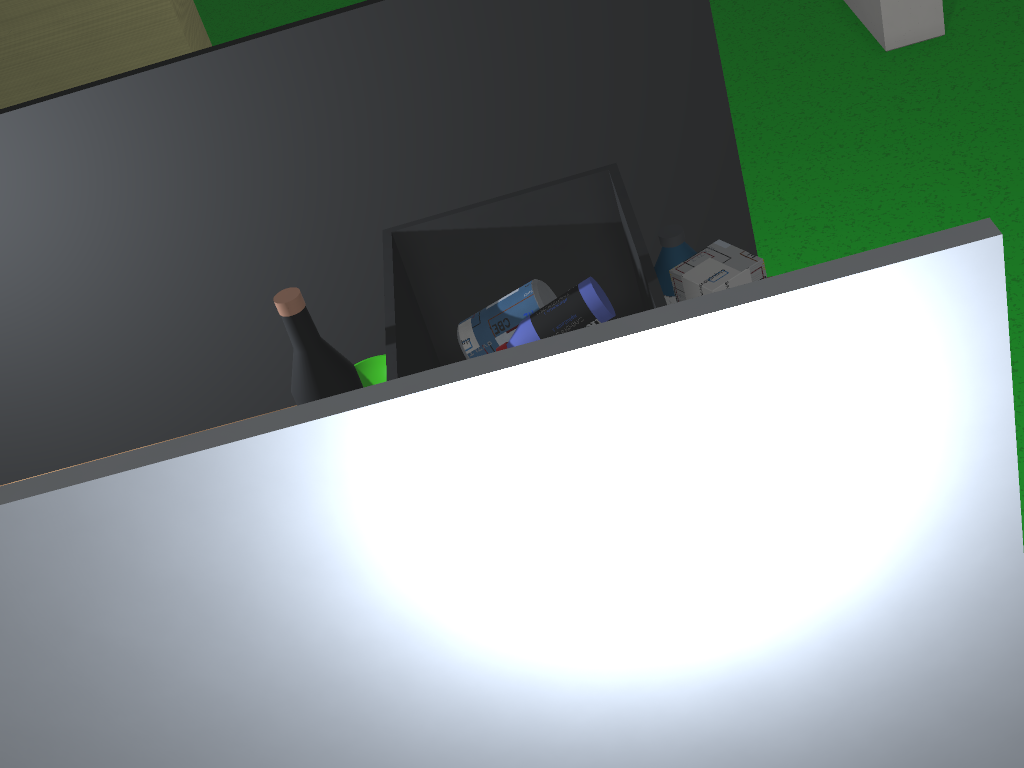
Where along the depth axis is point x=627, y=312, counting from the camera? Report lengths in feet. Round it.
around 6 feet
Let me check the distance from the bottle at x=564, y=314 to point x=372, y=274. Report lengths in feet. Round it.
around 2 feet
Could you work out the distance between point x=266, y=330 and point x=627, y=312? Report lengths in feet. Round it.
around 2 feet
Depth estimate for the bottle at x=564, y=314, please. Report lengths in feet. Round it.
around 5 feet
depth from camera for point x=388, y=318
Report lengths in feet. Round it.
around 5 feet
Say the depth of point x=372, y=274. Report lengths in feet. Round it.
around 6 feet
Tell me the distance from the viewpoint to point x=658, y=266. Report lengths in feet. Round it.
around 5 feet
distance from camera to point x=453, y=351? Report lengths in feet. Round it.
around 6 feet
